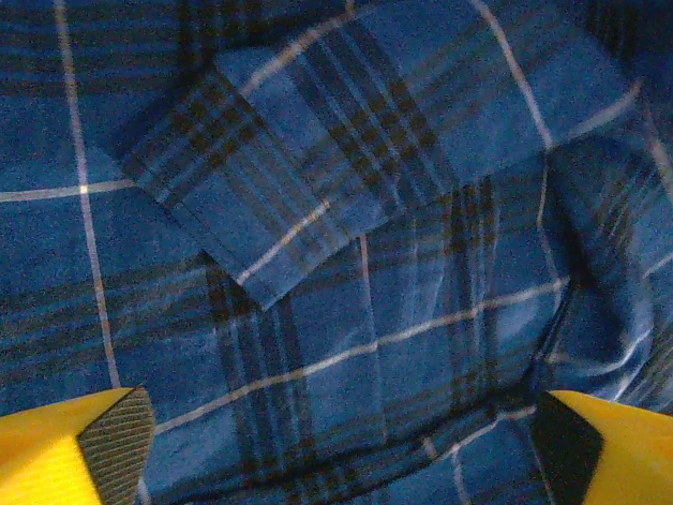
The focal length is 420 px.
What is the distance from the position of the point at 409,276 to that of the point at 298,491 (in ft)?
0.40

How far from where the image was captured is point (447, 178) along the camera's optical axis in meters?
0.20

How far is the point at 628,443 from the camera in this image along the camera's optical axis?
0.07 meters

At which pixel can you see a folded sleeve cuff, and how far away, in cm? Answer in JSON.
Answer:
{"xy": [315, 136], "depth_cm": 19.1}

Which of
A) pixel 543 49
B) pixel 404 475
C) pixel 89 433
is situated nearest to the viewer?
pixel 89 433

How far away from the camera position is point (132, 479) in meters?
0.09

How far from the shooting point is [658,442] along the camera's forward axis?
0.220 feet

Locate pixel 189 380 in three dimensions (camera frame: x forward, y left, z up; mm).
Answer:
(190, 67, -58)

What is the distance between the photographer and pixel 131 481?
0.09 m

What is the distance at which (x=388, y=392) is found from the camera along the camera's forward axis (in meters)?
0.23

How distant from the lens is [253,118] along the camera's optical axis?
18.0 cm

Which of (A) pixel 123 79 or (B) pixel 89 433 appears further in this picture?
(A) pixel 123 79

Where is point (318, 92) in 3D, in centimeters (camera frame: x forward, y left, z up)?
(18.4, 0.8, 7.0)

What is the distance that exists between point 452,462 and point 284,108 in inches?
8.46

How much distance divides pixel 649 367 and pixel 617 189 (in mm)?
140

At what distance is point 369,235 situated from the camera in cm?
21.7

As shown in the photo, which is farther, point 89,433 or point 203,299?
point 203,299

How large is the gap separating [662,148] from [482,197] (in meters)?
0.13
